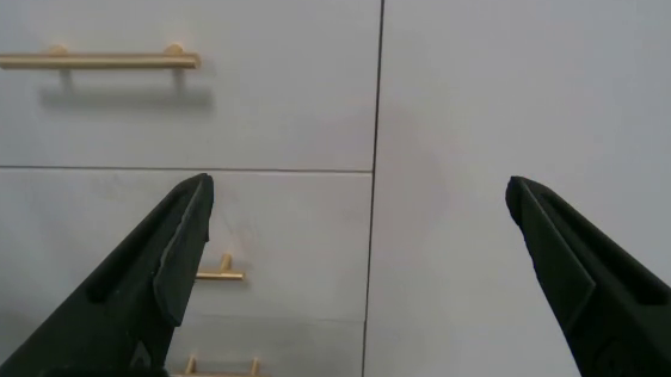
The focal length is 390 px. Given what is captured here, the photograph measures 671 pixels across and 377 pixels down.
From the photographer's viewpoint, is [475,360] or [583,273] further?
[475,360]

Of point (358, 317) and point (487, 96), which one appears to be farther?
point (358, 317)

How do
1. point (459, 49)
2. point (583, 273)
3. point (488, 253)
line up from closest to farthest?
point (583, 273) → point (459, 49) → point (488, 253)

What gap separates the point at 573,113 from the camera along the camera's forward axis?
1.077 ft

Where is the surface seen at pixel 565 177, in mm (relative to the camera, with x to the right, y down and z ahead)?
(218, -11, 369)

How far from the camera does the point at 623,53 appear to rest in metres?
0.295

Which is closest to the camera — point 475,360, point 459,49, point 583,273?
point 583,273

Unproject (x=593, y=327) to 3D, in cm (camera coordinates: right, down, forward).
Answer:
(5.7, 3.1, 8.6)

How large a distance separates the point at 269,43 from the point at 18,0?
17.9cm

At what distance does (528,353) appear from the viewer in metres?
0.569

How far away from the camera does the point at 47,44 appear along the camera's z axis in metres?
0.298

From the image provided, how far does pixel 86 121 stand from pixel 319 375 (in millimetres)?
490

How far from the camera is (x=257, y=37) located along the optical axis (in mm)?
293

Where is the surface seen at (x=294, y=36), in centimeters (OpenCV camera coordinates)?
(-3.1, -11.4, 29.3)

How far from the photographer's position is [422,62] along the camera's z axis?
305 mm

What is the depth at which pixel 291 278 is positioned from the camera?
1.531 ft

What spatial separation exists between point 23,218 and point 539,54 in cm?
51.8

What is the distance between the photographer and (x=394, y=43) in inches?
11.65

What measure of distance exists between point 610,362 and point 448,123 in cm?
27.5

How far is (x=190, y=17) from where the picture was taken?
284mm

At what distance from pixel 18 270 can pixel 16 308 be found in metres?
0.100

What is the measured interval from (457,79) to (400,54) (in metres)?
0.051

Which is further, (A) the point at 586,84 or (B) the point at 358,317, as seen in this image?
(B) the point at 358,317
